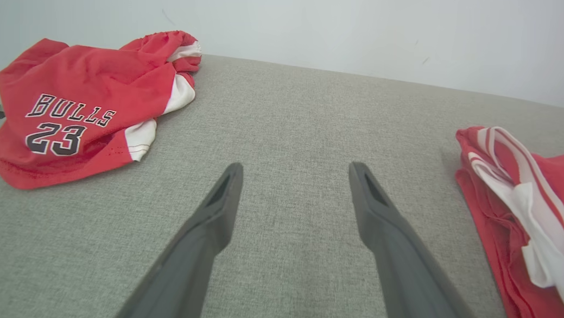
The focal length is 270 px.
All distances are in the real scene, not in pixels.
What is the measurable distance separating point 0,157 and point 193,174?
14.4 centimetres

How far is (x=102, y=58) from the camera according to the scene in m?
0.262

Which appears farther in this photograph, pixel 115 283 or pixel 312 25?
pixel 312 25

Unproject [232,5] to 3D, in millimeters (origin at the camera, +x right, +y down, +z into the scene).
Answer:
(-103, -322, 551)

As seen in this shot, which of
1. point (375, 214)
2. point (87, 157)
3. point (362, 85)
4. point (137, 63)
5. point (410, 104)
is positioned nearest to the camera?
point (375, 214)

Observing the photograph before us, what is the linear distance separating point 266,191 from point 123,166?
0.120 m

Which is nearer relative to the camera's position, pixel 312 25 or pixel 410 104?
pixel 410 104

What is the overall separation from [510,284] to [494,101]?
33.3cm

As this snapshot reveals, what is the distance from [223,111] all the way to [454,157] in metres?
0.241

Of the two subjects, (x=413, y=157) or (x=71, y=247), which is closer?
(x=71, y=247)

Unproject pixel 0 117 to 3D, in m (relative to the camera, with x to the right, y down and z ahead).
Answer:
(-0.294, -0.044, 0.269)

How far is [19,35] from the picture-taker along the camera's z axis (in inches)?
24.95

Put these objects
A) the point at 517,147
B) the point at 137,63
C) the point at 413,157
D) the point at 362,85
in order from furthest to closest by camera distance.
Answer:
the point at 362,85, the point at 137,63, the point at 413,157, the point at 517,147

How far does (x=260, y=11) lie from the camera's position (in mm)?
551

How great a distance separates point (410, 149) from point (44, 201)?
30.8 cm

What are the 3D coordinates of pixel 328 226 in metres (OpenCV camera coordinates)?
(0.033, 0.049, 0.185)

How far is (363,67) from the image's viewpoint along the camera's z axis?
591 millimetres

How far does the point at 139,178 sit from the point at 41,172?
7.3 centimetres

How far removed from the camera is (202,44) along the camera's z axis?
602mm

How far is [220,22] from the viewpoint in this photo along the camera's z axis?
573 millimetres

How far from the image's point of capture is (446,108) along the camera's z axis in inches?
13.23

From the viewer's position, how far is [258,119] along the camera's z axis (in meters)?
0.274

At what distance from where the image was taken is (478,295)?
0.512ft
